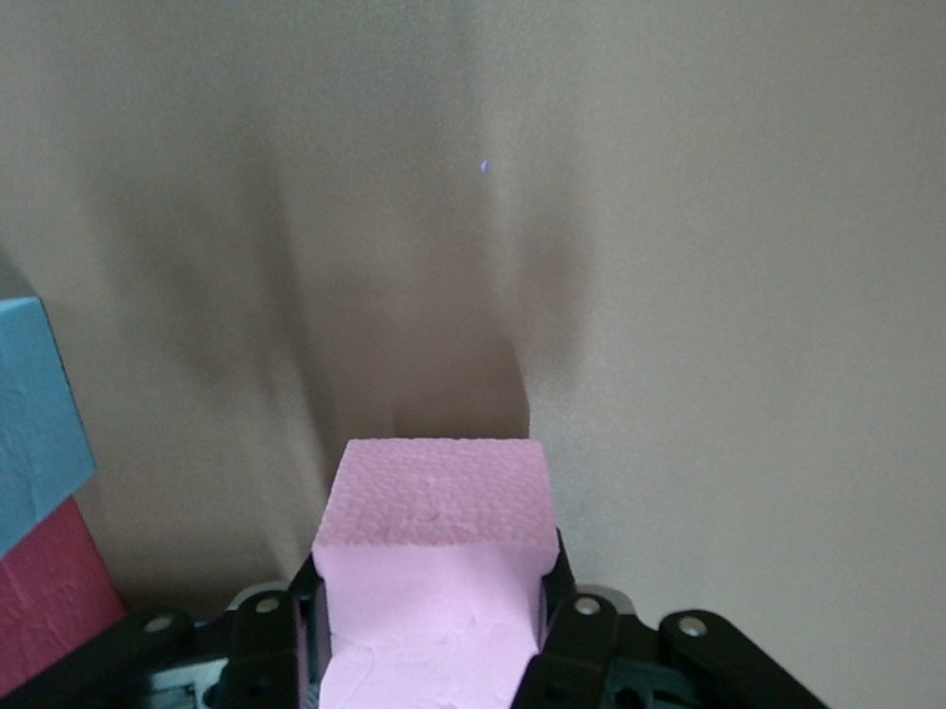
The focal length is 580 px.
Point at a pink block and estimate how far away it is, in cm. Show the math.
Location: (435, 547)
Edges: (321, 573), (544, 573)
Size in pixels = 544 - 321 = 223 px
True size ≈ 5.0 cm
Distance = focal length × true size / size in pixels = 580 × 5.0 / 223 = 13.0 cm
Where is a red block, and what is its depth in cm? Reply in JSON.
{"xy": [61, 601], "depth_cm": 18.0}
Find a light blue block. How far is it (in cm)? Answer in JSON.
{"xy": [48, 461], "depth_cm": 16.7}
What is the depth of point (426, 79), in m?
0.15
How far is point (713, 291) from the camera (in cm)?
17.7
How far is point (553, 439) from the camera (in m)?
0.19
